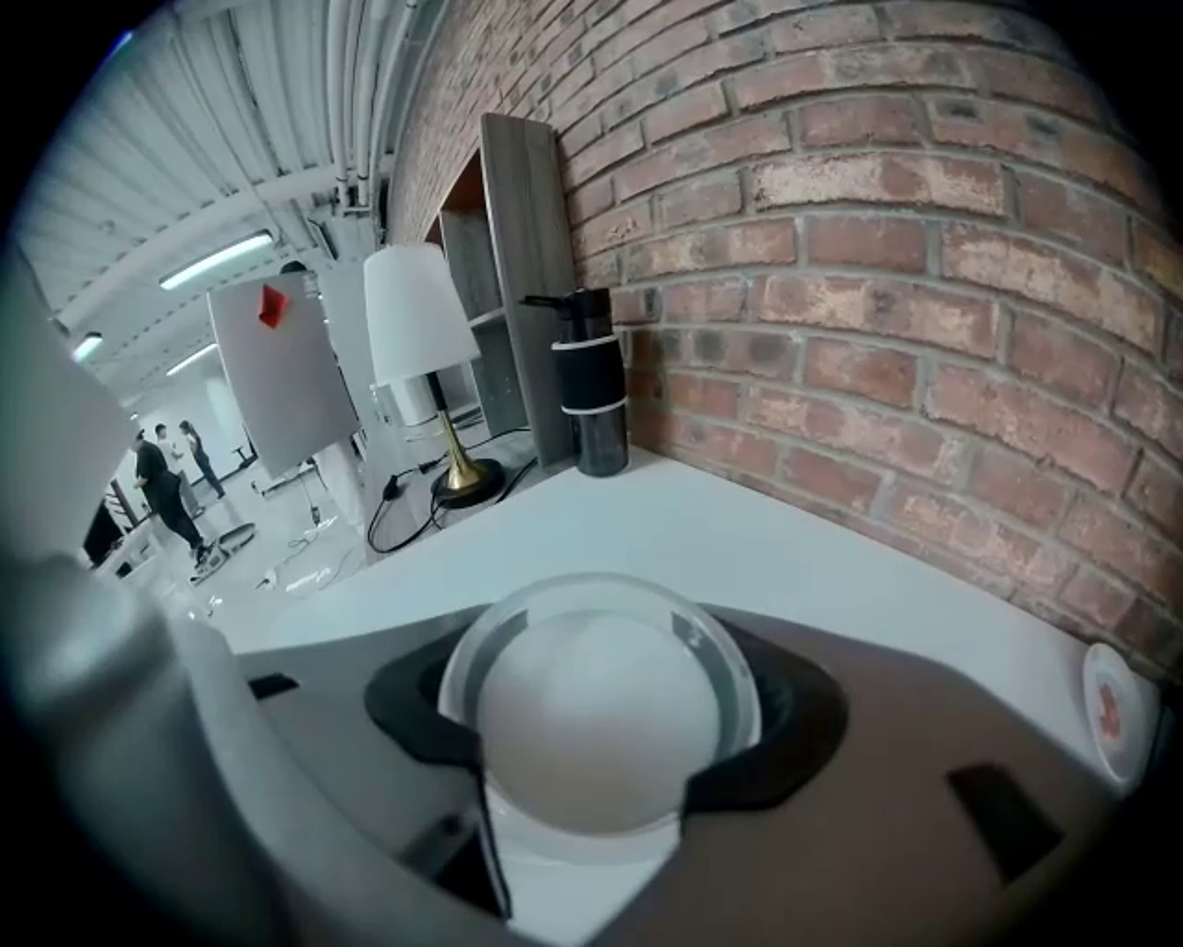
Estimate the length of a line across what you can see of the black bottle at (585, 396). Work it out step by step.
Real size ≈ 24.3 cm
Opposite edges: (565, 294), (602, 476)
Size in the image = √((602 - 565)² + (476 - 294)²) = 186 px
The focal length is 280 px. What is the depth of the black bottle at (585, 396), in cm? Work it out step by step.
Depth = focal length · real size / size in the image = 280 · 24.3 / 186 = 36.6 cm
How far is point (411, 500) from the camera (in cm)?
45.4
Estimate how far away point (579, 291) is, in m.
0.295
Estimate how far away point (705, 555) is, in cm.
25.9
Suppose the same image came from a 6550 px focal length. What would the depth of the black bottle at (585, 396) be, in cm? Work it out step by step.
Depth = focal length · real size / size in the image = 6550 · 24.3 / 186 = 855.7 cm
